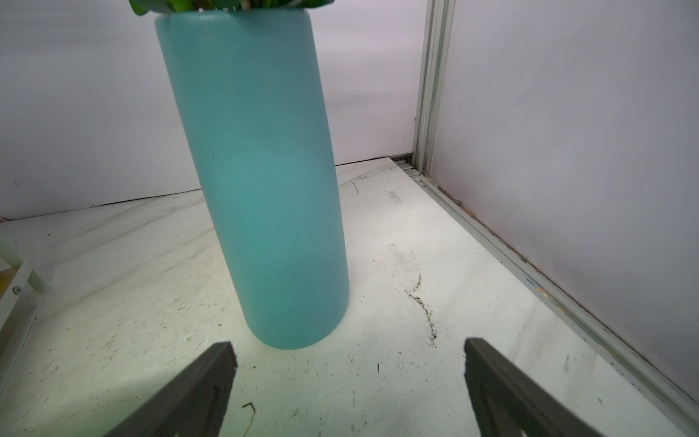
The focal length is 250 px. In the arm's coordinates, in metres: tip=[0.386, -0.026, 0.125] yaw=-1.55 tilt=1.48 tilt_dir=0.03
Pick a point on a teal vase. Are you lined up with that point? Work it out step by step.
Teal vase: pixel (260, 188)
Going straight down, the gripper lands: below the image
Error right in the image: about -0.044 m
Error up in the image: about 0.060 m
Image right, in the arm's axes = (cos(yaw), sin(yaw)) = (cos(-1.55), sin(-1.55)) = (0.021, -1.000)
Image up, in the arm's axes = (-sin(yaw), cos(yaw)) = (1.000, 0.021)
Move = error right * image right + error up * image up = -0.044 * (0.021, -1.000) + 0.060 * (1.000, 0.021) = (0.059, 0.045) m
Goal = tip + move = (0.386, -0.026) + (0.059, 0.045) = (0.445, 0.019) m
Distance to move = sqrt(0.059^2 + 0.045^2) = 0.074 m
Lined up (within 0.02 m)? 0.074 >= 0.02, so no
